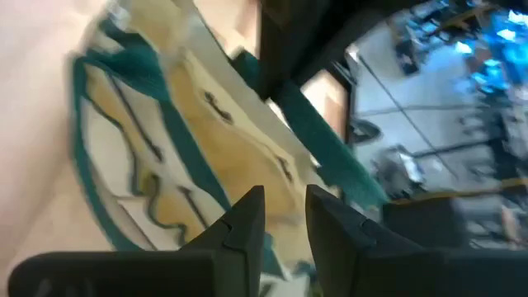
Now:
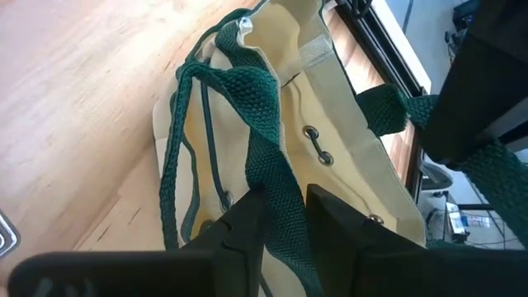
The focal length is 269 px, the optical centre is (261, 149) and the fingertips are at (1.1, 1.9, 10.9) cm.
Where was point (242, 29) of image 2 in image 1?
[122, 19]
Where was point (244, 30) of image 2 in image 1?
[124, 19]
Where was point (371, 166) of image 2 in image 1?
[262, 117]
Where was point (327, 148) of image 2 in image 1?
[224, 108]
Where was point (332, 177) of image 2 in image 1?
[237, 132]
